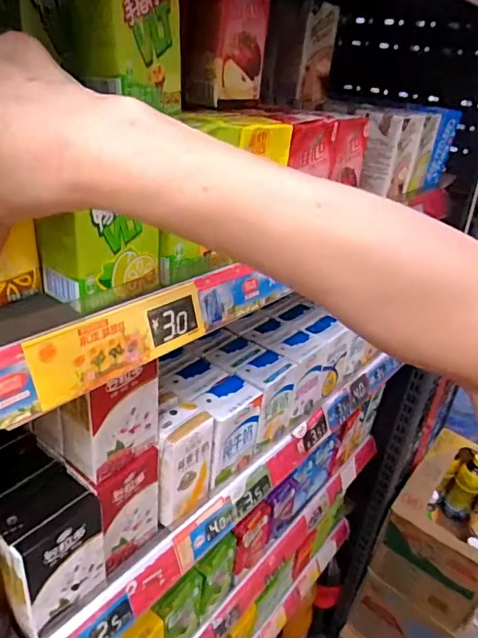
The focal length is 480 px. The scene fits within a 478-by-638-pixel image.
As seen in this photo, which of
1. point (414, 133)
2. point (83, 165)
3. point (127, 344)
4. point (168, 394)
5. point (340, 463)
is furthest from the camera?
point (340, 463)

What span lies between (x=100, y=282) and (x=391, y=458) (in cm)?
80.7

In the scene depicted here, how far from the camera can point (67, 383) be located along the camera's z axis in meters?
0.28

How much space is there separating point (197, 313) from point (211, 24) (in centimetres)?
24.3

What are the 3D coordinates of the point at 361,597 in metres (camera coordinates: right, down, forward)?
(0.292, 0.665, 1.151)

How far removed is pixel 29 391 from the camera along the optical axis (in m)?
0.26

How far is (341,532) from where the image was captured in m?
1.07

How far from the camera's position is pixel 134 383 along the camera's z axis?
1.166 feet

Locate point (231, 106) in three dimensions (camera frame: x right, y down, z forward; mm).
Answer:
(-6, -191, 433)

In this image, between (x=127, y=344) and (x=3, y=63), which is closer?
(x=3, y=63)

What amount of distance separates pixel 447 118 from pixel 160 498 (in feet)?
1.85

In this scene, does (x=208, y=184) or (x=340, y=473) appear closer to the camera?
(x=208, y=184)

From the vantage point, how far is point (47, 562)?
33.1 cm

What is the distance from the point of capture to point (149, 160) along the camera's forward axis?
193 millimetres

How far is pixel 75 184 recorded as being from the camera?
0.20 m

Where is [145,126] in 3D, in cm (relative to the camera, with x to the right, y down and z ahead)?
(-3.8, -7.8, 19.7)

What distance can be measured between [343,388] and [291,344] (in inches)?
5.98

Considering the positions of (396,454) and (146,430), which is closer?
(146,430)

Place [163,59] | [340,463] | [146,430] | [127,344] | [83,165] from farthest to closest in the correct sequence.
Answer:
[340,463] → [146,430] → [163,59] → [127,344] → [83,165]

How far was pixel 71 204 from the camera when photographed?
0.659 feet

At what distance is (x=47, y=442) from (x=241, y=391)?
184mm

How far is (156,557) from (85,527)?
0.358 feet

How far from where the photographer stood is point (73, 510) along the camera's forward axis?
1.125ft
